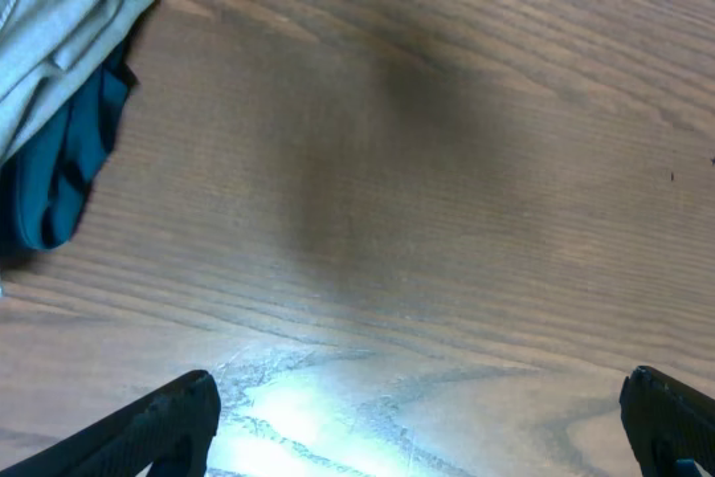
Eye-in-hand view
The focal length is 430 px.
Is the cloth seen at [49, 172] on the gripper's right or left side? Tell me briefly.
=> It's left for the cloth seen at [49, 172].
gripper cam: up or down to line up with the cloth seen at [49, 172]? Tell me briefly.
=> Direction: up.
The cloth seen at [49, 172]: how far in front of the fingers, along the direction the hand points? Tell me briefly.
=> About 5.0 inches along the axis.
